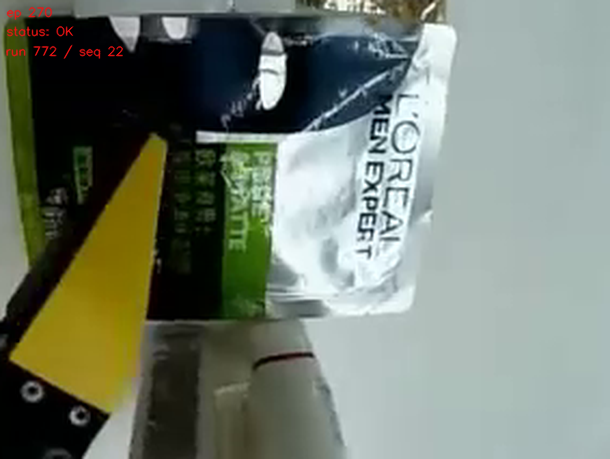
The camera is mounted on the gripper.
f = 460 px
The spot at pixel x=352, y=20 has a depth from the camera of 0.141 meters.
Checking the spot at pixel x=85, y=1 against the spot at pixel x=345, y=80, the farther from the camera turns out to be the spot at pixel x=345, y=80.
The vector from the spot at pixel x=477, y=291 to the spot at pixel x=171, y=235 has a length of 0.147 meters.
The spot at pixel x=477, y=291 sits 0.214 meters from the camera.
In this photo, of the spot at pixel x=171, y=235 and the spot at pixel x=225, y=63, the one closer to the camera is the spot at pixel x=225, y=63.
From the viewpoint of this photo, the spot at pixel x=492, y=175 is 0.184 meters away.
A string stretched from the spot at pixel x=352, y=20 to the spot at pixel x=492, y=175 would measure 0.091 meters.
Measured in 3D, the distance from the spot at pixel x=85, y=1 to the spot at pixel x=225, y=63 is 0.050 meters.
